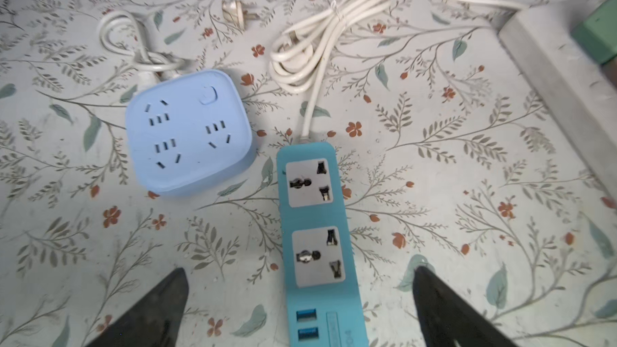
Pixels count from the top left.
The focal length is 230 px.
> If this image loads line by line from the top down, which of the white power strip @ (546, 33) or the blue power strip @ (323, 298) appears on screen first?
the white power strip
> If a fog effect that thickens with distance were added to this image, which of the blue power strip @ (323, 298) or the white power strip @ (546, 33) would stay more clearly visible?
the blue power strip
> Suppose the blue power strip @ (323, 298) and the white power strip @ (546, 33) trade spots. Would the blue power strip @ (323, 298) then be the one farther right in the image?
yes
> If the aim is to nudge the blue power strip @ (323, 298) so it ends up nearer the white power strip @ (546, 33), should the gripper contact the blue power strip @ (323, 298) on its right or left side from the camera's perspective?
left
